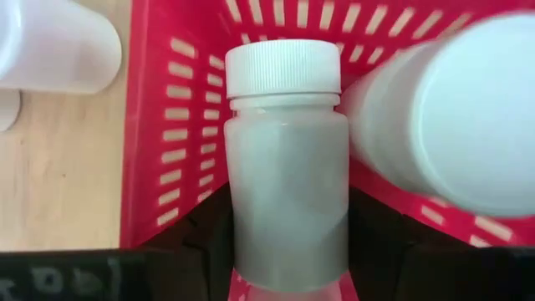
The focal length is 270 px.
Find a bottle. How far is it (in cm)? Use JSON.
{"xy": [287, 134], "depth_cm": 7.2}
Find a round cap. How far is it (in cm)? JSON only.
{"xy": [279, 66], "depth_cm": 7.0}
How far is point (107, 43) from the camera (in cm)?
11.8
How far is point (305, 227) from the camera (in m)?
0.08
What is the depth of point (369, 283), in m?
0.08
